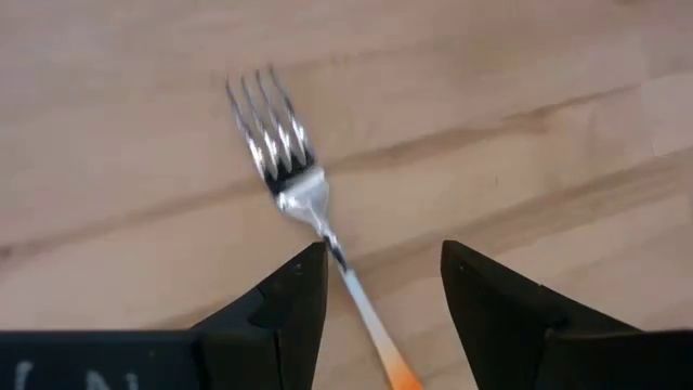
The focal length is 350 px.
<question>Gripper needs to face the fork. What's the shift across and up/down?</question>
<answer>Left by 3.6 centimetres, then up by 1.2 centimetres.</answer>
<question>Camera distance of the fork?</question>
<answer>15.9 centimetres.</answer>
